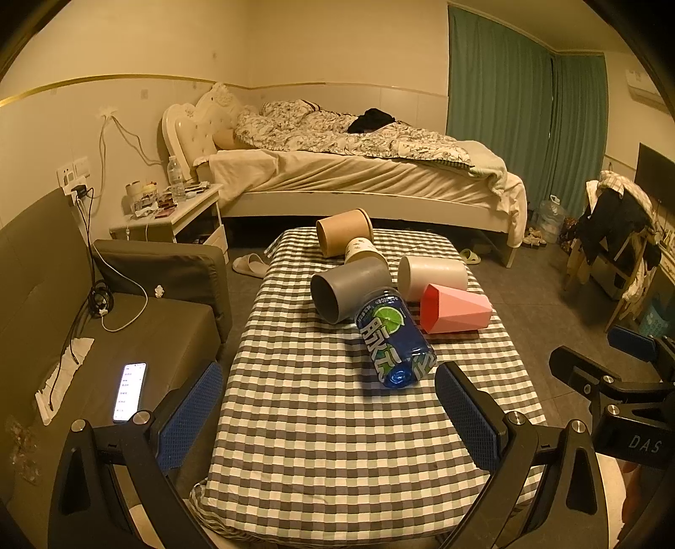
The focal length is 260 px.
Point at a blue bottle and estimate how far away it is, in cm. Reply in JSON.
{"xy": [401, 355], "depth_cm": 24.3}
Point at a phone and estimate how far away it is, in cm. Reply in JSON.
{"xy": [132, 380], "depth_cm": 45.3}
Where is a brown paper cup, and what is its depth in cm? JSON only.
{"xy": [343, 227], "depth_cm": 45.5}
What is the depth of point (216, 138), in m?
1.389
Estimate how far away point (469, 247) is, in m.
1.539
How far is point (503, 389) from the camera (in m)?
0.259
